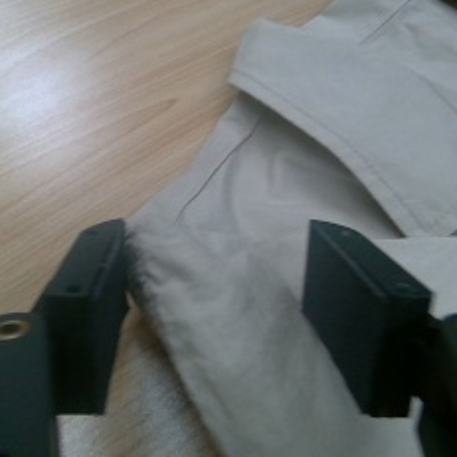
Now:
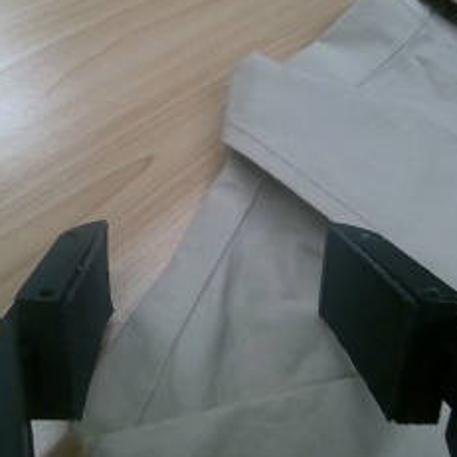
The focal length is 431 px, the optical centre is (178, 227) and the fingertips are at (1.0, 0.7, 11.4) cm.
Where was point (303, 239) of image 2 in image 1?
[290, 155]
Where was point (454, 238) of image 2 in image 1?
[409, 147]
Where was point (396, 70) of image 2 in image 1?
[387, 35]
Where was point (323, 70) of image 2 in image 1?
[323, 36]
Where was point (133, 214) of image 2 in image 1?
[157, 137]
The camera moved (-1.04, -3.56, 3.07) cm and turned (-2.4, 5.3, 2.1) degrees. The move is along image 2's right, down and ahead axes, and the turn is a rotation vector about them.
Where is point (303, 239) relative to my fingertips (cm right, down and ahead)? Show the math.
Same point in image 1: (290, 155)
Lens distortion: small
With the camera's turn undone = (290, 155) rotated by (2.4, -5.3, -2.1) degrees = (246, 135)
Parallax in y = 135 - 239 = -104 px
Pixels from centre = 135 - 227 = -92 px
Depth = (focal length × move down - pixels from centre × move ahead) / parallax = (431 × (-3.56) - (-92) × 3.07) / (-104) = (-1534.36 - (-282.44)) / (-104) = -1251.92 / (-104) = 12.0 cm
Right of the camera = (x - centre x) × depth / focal length = (303 - 178) × 12.0 / 431 = 3.5 cm
Down from the camera = (y - centre y) × depth / focal length = (239 - 227) × 12.0 / 431 = 0.3 cm
From the fingertips = (right, down, depth) - fingertips = (3.5, 0.3, 12.0) - (1.0, 0.7, 11.4) = (2.5, -0.4, 0.6) cm
Between the fingers? maybe
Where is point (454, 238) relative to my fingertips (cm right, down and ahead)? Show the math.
Same point in image 1: (409, 147)
Lens distortion: small
With the camera's turn undone = (409, 147) rotated by (2.4, -5.3, -2.1) degrees = (358, 125)
Parallax in y = 125 - 238 = -113 px
Pixels from centre = 125 - 227 = -102 px
Depth = (focal length × move down - pixels from centre × move ahead) / parallax = (431 × (-3.56) - (-102) × 3.07) / (-113) = (-1534.36 - (-313.14)) / (-113) = -1221.22 / (-113) = 10.8 cm
Right of the camera = (x - centre x) × depth / focal length = (454 - 178) × 10.8 / 431 = 6.9 cm
Down from the camera = (y - centre y) × depth / focal length = (238 - 227) × 10.8 / 431 = 0.3 cm
From the fingertips = (right, down, depth) - fingertips = (6.9, 0.3, 10.8) - (1.0, 0.7, 11.4) = (5.9, -0.4, -0.6) cm
Between the fingers? no
